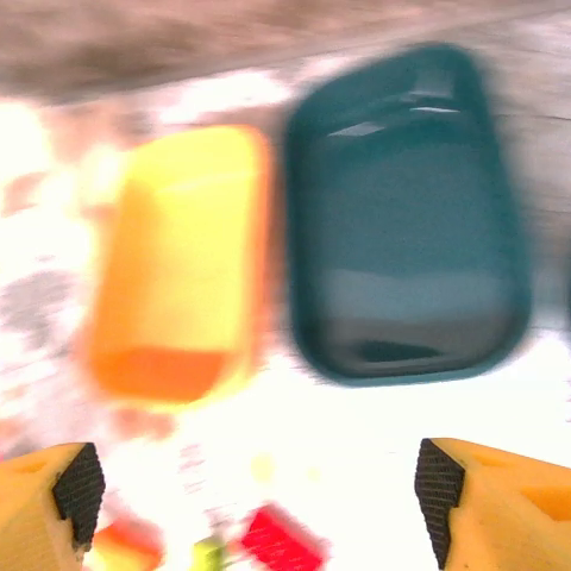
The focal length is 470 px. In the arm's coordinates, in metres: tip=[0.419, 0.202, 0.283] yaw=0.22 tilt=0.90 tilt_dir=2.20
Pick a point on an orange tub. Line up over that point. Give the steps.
Orange tub: at (180, 262)
Where the gripper would land: (433, 458)
Gap right in the picture ≈ -0.212 m
Gap up in the picture ≈ 0.189 m
Picture right, in the arm's axes = (cos(yaw), sin(yaw)) = (cos(0.22), sin(0.22)) = (0.976, 0.218)
Picture up, in the arm's axes = (-sin(yaw), cos(yaw)) = (-0.218, 0.976)
Move = gap right × picture right + gap up × picture up = -0.212 × (0.976, 0.218) + 0.189 × (-0.218, 0.976) = (-0.248, 0.138) m
New position = tip + move = (0.419, 0.202) + (-0.248, 0.138) = (0.171, 0.340) m
Length of the move = √((-0.248)² + 0.138²) = 0.284 m
Lined up already (within 0.02 m)? 0.284 ≥ 0.02, so no
